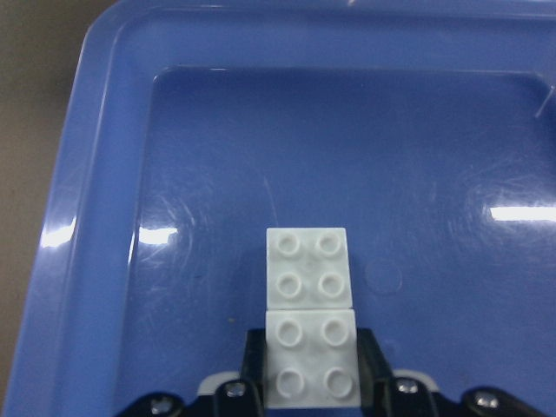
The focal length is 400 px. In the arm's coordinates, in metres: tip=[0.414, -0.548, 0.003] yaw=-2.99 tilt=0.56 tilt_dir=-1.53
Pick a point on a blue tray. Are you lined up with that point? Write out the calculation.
Blue tray: at (104, 173)
Spot straight below the gripper: (309, 353)
Error right in the image ≈ -0.086 m
Error up in the image ≈ 0.072 m
Image right, in the arm's axes = (cos(yaw), sin(yaw)) = (cos(-2.99), sin(-2.99)) = (-0.989, -0.151)
Image up, in the arm's axes = (-sin(yaw), cos(yaw)) = (0.151, -0.989)
Move = error right × image right + error up × image up = -0.086 × (-0.989, -0.151) + 0.072 × (0.151, -0.989) = (0.096, -0.058) m
New position = tip + move = (0.414, -0.548) + (0.096, -0.058) = (0.510, -0.606) m
Distance to move = √(0.096² + (-0.058)²) = 0.112 m
Lined up (within 0.02 m)? 0.112 ≥ 0.02, so no
